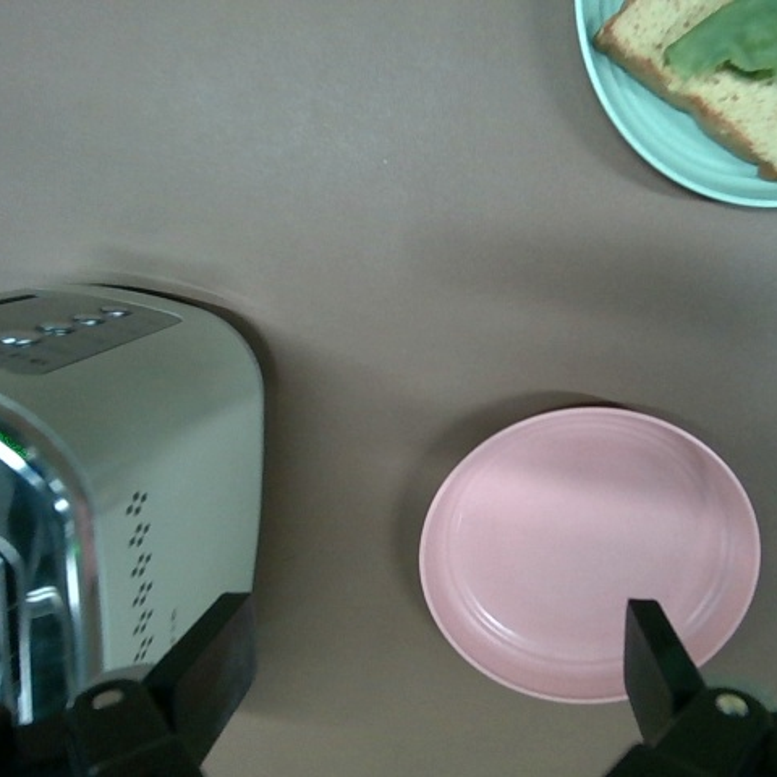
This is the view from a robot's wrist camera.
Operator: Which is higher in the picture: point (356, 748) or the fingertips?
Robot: the fingertips
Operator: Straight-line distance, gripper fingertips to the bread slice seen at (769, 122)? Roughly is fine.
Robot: 272 mm
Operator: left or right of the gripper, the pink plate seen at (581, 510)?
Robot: right
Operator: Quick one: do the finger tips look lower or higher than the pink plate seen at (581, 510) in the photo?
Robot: lower
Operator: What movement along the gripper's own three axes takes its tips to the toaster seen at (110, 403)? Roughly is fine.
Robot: left 126 mm; up 53 mm; forward 70 mm
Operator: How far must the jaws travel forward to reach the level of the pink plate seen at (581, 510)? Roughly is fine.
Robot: 215 mm
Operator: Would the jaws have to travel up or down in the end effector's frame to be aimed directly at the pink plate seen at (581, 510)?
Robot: down
